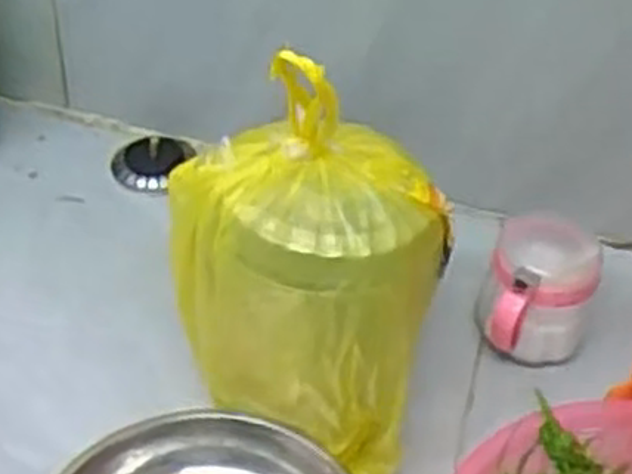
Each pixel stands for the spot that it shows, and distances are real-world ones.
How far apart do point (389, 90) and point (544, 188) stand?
0.529 ft

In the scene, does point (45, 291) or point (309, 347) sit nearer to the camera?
point (309, 347)

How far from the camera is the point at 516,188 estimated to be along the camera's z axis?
3.045 ft

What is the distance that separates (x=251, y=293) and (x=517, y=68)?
320 mm

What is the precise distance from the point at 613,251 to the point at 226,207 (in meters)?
0.434

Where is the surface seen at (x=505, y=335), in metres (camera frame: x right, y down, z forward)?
(0.140, 0.073, 0.784)

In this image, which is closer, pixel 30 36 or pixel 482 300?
pixel 482 300

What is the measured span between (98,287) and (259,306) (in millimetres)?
284

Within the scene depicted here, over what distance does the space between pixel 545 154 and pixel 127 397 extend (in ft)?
1.294

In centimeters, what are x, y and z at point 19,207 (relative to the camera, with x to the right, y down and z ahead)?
(-26.5, -2.7, 95.7)

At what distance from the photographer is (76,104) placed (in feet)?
3.332

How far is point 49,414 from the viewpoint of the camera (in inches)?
31.19

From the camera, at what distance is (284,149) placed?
65.3 cm

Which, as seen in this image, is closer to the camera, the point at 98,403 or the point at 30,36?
the point at 98,403

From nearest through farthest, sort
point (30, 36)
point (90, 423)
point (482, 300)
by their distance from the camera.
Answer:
point (90, 423) → point (482, 300) → point (30, 36)

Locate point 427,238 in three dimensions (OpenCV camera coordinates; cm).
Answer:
(6.8, 0.1, 64.7)

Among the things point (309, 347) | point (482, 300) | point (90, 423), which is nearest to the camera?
point (309, 347)

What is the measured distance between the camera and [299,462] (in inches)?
28.21

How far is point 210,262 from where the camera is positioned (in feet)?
2.139

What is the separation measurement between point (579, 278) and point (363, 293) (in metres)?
0.225

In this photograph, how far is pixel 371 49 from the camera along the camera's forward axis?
2.855 feet

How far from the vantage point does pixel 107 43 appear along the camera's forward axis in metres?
0.963

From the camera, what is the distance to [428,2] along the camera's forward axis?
814mm
